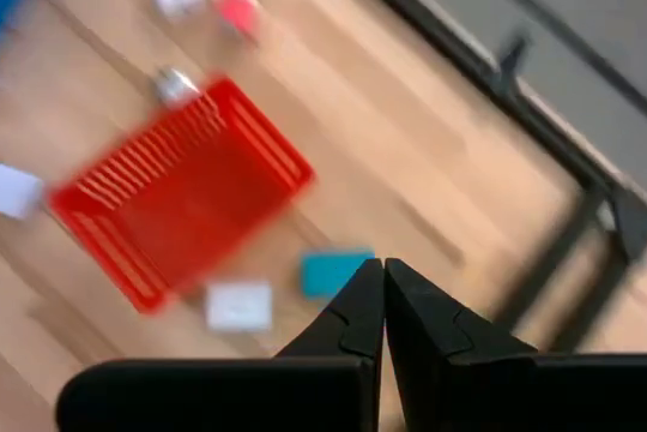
Operator: Lateral offset direction of the teal block @ <330, 265> relative to the TCP: left or right?
a) right
b) left
Robot: b
Operator: Should the hand be moved left or right to match up with the white plug block @ <5, 187>?
a) right
b) left
Robot: b
Operator: How far is the teal block @ <330, 265> in front of your fingers, counting only the gripper's forward direction?
a) 75cm
b) 19cm
c) 146cm
d) 38cm
Robot: b
Operator: how far do I still have to push forward to be even with the white plug block @ <5, 187>
a) 19cm
b) 27cm
Robot: a
